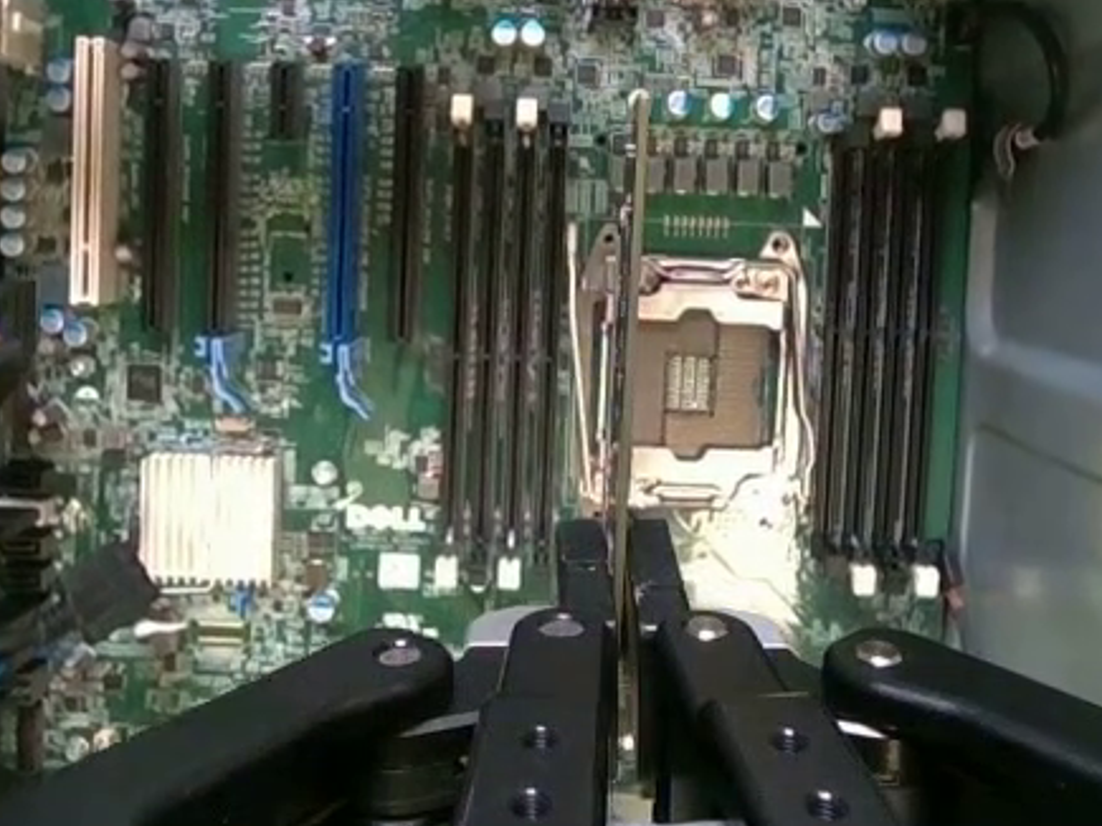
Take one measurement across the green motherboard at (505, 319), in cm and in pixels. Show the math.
True size ≈ 30.3 cm
Edge pixels: (37, 348), (960, 291)
Size in the image = √((960 - 37)² + (348 - 291)²) = 925 px
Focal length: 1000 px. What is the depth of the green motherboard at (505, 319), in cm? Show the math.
Depth = focal length · true size / size in the image = 1000 · 30.3 / 925 = 32.8 cm
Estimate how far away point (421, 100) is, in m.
0.32
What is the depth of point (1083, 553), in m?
0.26
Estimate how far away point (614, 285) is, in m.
0.32
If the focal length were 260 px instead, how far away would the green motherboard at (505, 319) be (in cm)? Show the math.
Depth = focal length · true size / size in the image = 260 · 30.3 / 925 = 8.5 cm
